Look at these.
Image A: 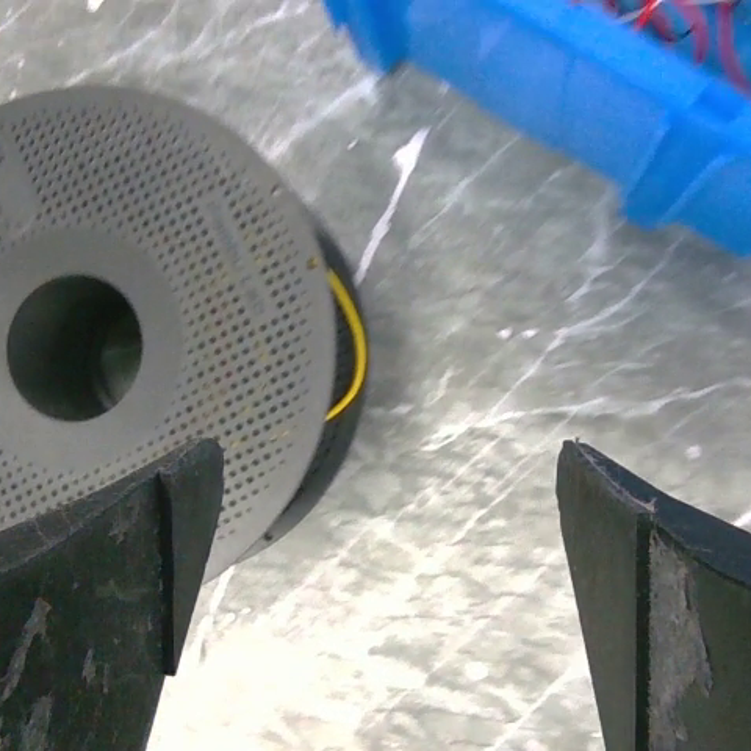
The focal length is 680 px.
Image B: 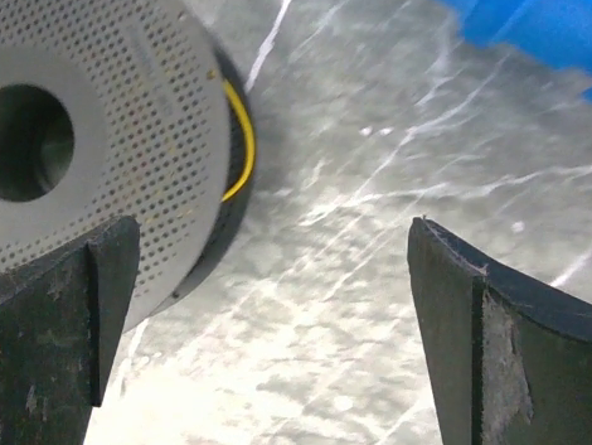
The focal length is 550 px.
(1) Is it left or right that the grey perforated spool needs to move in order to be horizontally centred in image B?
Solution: right
